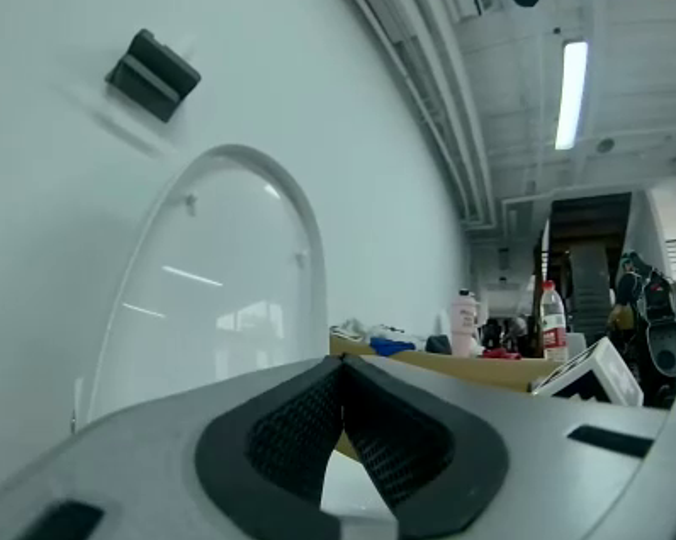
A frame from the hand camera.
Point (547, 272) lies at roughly 383 cm from the camera.
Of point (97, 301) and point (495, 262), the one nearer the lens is point (97, 301).
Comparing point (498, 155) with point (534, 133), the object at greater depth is point (498, 155).
